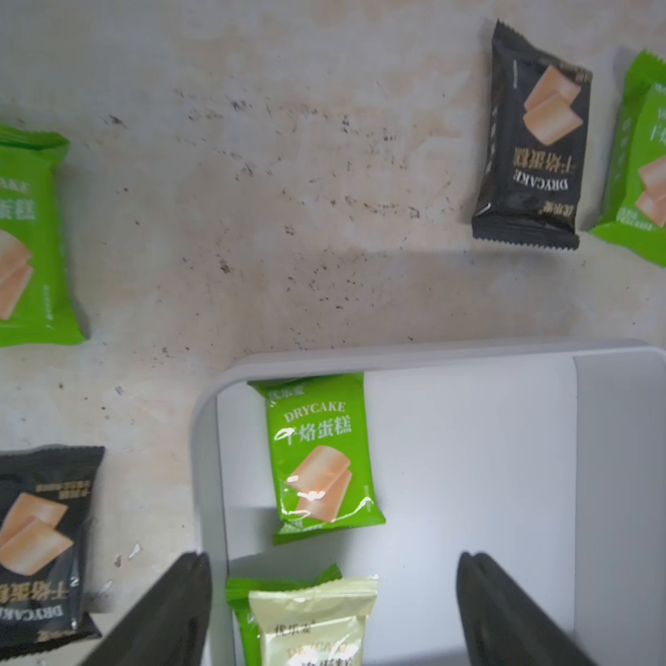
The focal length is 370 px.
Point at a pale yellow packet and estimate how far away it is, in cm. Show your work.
Pixel: (311, 622)
Edges: (255, 621), (366, 621)
Apparent span = 366 − 255 = 111 px
Real span ≈ 4.5 cm
Distance from the camera = focal length × real span / apparent span = 370 × 4.5 / 111 = 15.0 cm
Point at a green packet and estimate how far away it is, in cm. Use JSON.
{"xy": [321, 455], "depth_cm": 15.0}
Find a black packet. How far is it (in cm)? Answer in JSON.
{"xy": [28, 541], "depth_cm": 15.5}
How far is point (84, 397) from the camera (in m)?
0.164
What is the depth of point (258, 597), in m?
0.144
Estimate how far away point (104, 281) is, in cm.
16.1
